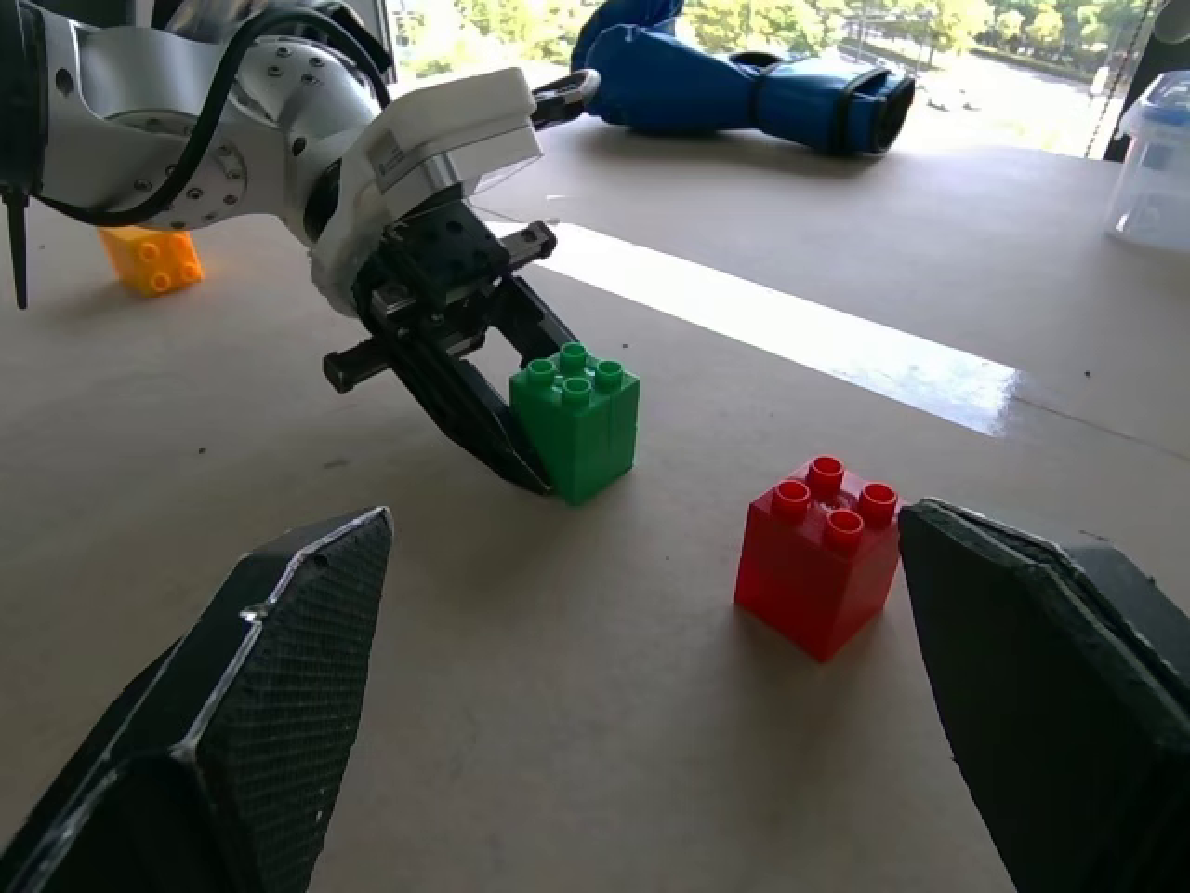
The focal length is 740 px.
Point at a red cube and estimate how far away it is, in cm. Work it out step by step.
Position in the image: (820, 559)
Endpoints: (768, 624), (869, 482)
Span in pixels = √((869 − 768)² + (624 − 482)²) = 174 px
Real span ≈ 4.6 cm
Depth = focal length × real span / span in pixels = 740 × 4.6 / 174 = 19.6 cm
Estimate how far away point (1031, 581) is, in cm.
7.1
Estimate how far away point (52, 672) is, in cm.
19.1
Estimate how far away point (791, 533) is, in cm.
18.5
